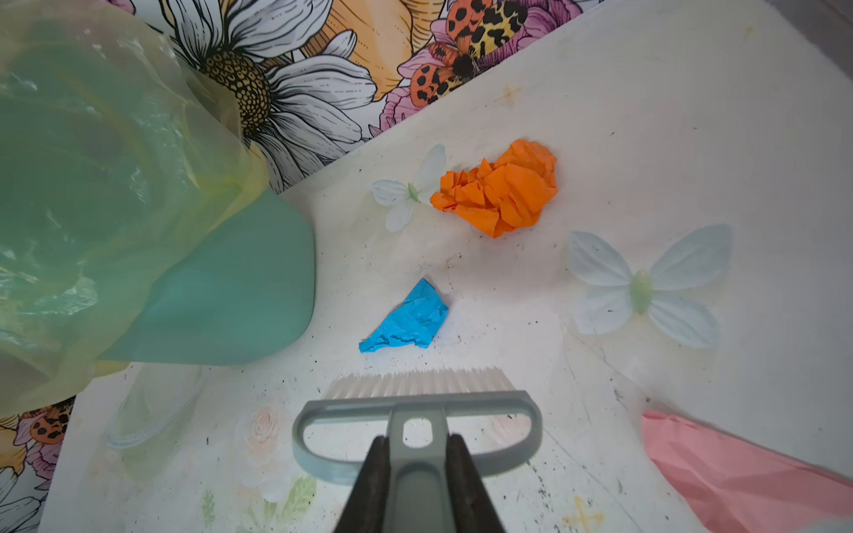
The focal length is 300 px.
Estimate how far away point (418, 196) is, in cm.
34.8
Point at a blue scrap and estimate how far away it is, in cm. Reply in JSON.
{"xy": [413, 323], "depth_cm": 29.3}
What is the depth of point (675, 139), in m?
0.24
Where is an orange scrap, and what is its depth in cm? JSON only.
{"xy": [499, 195], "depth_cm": 28.8}
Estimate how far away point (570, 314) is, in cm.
24.0
